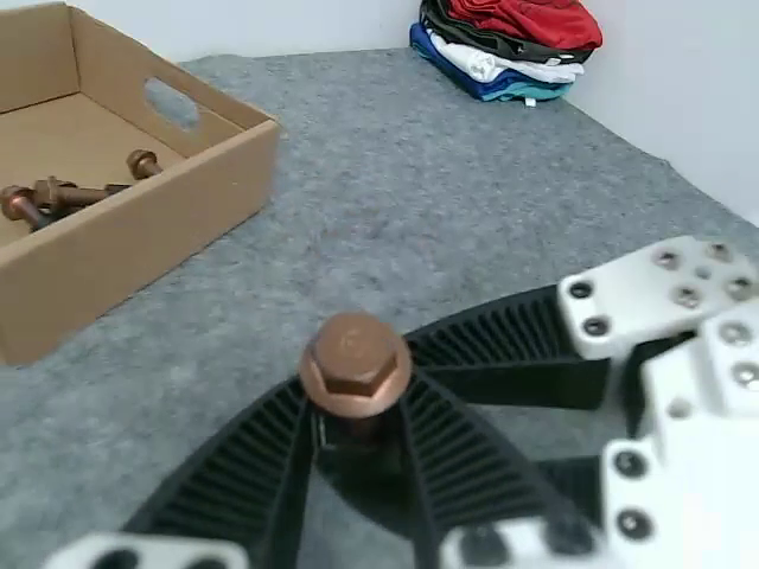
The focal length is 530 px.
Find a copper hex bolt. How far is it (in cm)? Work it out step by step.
Position in the image: (144, 165)
Opposite edges: (129, 169), (155, 158)
Size in pixels = √((155 − 129)² + (169 − 158)²) = 28 px
True size ≈ 1.8 cm
Distance = focal length × true size / size in pixels = 530 × 1.8 / 28 = 34.1 cm
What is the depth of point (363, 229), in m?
0.39
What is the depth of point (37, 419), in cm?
23.7
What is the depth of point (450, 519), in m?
0.08
